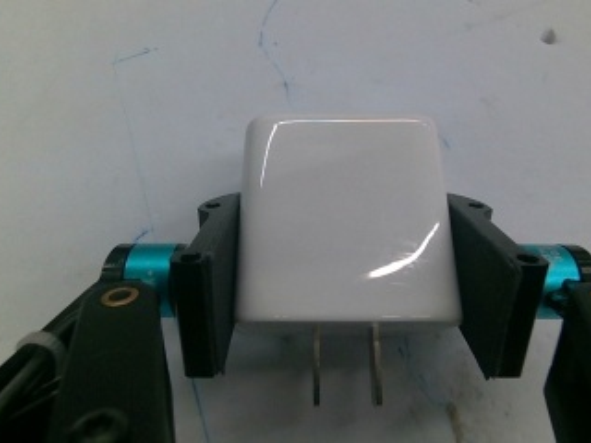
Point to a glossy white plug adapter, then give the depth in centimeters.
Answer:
[344,226], 8.1 centimeters

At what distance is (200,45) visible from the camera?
0.466 ft

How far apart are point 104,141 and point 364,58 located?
0.090m

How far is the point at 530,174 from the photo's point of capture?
0.118 metres

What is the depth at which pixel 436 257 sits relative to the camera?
0.079 meters

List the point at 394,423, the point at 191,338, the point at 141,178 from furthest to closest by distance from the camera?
the point at 141,178
the point at 394,423
the point at 191,338

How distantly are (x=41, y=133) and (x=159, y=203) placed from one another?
0.162ft

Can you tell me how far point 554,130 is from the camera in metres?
0.123

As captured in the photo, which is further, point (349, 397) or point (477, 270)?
point (349, 397)

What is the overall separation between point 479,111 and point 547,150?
2.4 cm

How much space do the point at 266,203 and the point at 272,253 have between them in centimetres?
1.1

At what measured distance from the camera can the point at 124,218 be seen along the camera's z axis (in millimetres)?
119

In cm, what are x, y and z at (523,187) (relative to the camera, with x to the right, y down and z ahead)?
(6.7, -1.0, 11.6)

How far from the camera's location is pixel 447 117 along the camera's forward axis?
126 millimetres

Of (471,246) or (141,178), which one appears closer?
(471,246)

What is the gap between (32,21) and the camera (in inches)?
5.91

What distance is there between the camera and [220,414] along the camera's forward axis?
0.099 m

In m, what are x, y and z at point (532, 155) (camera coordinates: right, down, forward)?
(0.072, -0.020, 0.120)
